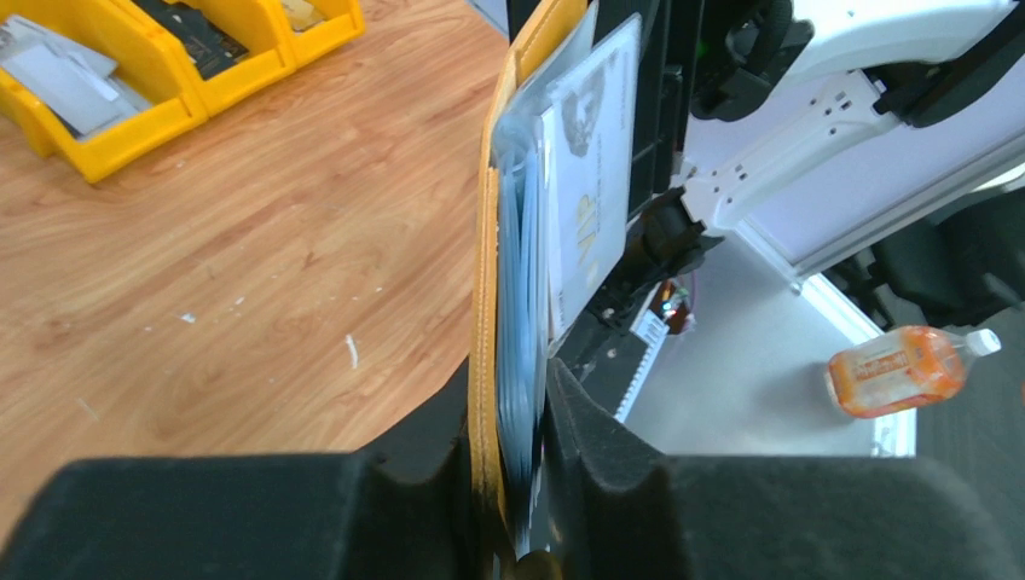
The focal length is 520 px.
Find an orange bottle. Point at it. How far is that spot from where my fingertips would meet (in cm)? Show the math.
Where the fingertips would meet: pixel (519, 360), depth ≈ 14.9 cm
Orange bottle: pixel (898, 373), depth ≈ 69.5 cm
Ahead = object depth - fingertip depth = 69.5 - 14.9 = 54.6 cm
Right of the fingertips ≈ 50.8 cm
Down from the fingertips ≈ 8.7 cm
Total distance = √(ahead² + right² + down²) = √(54.6² + 50.8² + 8.7²) = 75.1 cm
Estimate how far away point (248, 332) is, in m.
0.450
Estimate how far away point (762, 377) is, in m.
0.736
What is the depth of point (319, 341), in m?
0.475
